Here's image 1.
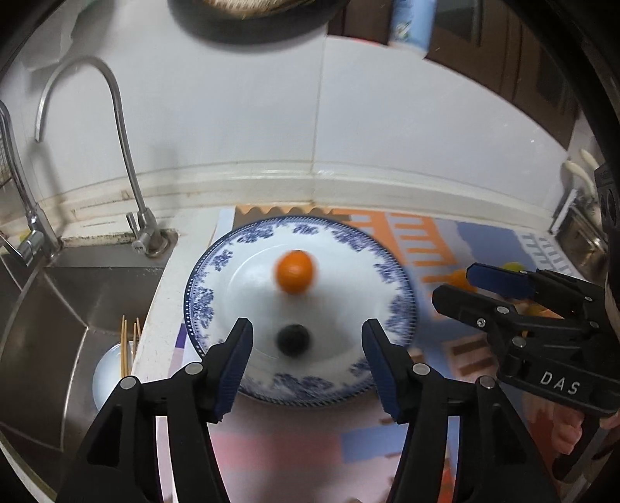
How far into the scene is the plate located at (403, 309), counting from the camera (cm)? ~20.4 centimeters
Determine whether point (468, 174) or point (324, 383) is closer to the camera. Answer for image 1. point (324, 383)
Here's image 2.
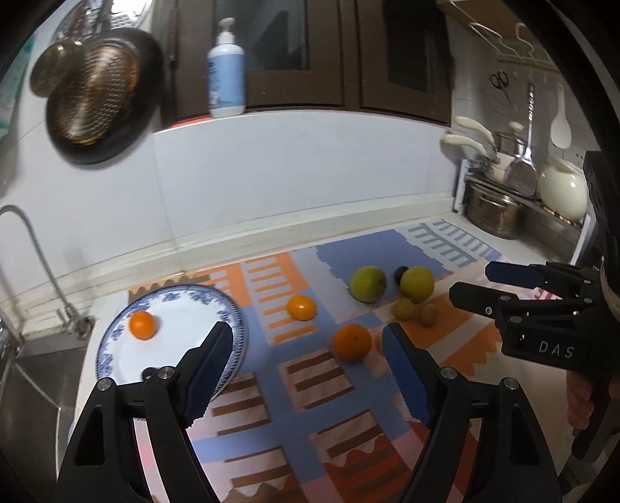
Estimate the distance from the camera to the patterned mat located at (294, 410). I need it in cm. ~19.0 centimeters
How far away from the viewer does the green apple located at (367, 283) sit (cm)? ~29.0 centimeters
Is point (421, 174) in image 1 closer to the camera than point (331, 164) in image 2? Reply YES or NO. YES
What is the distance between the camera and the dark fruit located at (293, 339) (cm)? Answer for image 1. ~16.7 centimeters
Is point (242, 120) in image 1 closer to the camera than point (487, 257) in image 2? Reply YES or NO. YES
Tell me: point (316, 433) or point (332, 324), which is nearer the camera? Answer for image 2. point (316, 433)
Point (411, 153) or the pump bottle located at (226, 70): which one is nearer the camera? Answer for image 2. the pump bottle located at (226, 70)
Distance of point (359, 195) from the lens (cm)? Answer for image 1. ~34.0 centimeters
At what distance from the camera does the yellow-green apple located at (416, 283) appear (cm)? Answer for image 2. ~28.6 centimeters
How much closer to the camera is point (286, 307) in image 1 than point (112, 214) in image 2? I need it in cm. 8.1 centimeters
